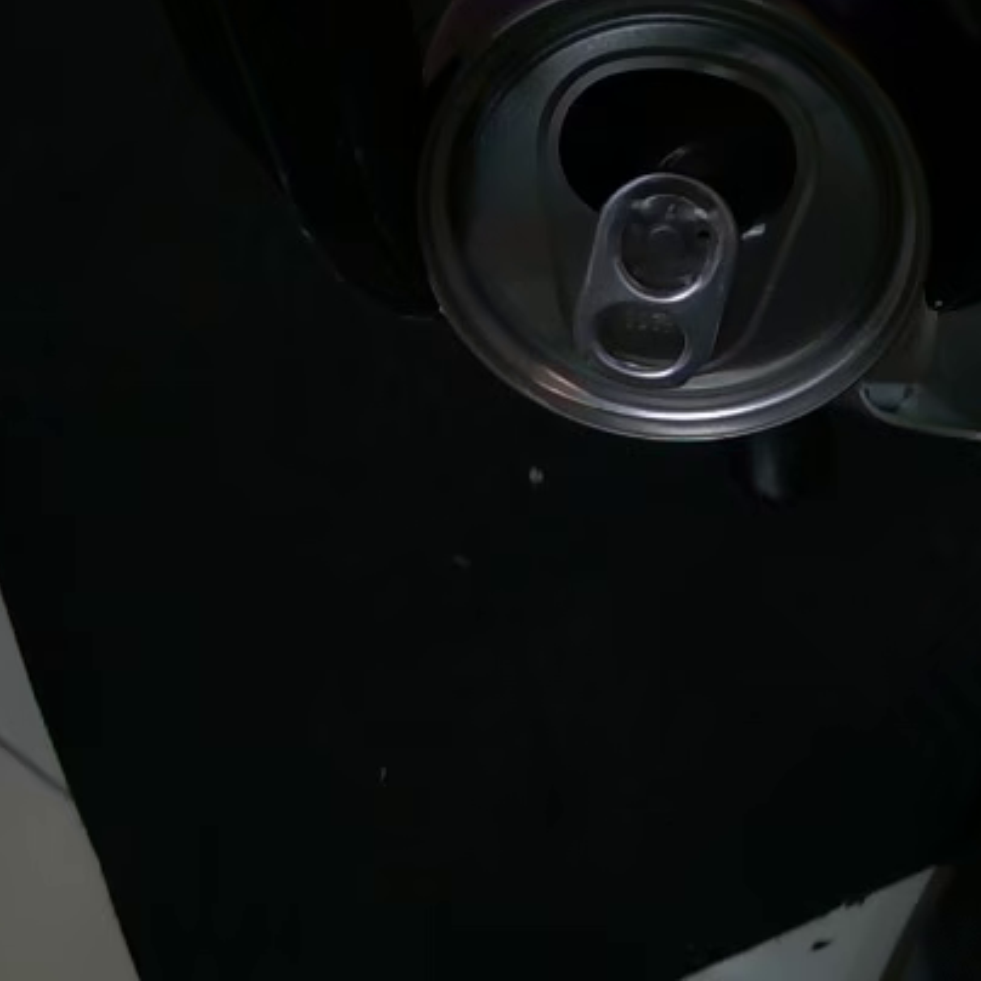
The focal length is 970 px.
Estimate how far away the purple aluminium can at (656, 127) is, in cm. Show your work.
True size ≈ 4.6 cm
Endpoints: (431, 127), (965, 127)
Size in the image = 965 - 431 = 534 px
Depth = focal length × true size / size in the image = 970 × 4.6 / 534 = 8.4 cm
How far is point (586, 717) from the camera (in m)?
0.601
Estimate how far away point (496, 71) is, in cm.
8.1
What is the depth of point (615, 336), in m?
0.089
